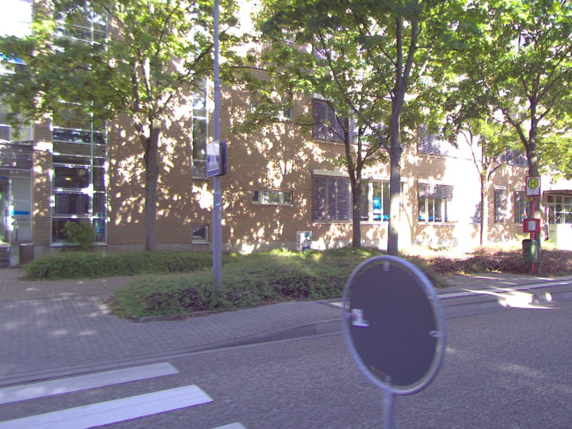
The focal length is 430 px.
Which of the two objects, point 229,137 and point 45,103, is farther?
point 229,137

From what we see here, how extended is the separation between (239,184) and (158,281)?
480 inches

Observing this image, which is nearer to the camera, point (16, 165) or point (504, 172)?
point (16, 165)

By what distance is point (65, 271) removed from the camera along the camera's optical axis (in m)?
11.2

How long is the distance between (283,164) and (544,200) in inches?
932

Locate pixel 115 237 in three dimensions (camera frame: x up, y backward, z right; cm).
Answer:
(-83, -1635, -645)

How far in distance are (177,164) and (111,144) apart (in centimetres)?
259

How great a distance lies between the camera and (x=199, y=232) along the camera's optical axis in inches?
802

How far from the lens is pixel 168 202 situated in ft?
57.1

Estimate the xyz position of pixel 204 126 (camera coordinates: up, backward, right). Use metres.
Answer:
(3.60, -18.41, -3.47)

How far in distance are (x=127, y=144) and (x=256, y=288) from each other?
10762 mm

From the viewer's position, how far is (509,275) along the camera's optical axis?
12.2 meters

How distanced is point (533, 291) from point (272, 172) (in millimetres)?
13007

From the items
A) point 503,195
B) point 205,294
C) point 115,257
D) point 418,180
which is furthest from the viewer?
point 503,195

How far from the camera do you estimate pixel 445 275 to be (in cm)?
1181

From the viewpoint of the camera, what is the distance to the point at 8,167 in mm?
19229

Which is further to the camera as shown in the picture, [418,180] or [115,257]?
[418,180]

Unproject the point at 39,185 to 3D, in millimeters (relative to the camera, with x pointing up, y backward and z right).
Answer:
(980, -15117, -8585)

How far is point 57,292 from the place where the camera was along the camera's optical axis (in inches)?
349

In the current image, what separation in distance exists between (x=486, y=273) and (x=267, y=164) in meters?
11.1

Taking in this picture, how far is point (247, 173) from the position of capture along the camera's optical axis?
1981 centimetres

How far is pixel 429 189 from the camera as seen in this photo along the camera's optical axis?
85.5ft

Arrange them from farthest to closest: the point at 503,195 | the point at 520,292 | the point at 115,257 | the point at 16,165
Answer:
1. the point at 503,195
2. the point at 16,165
3. the point at 115,257
4. the point at 520,292
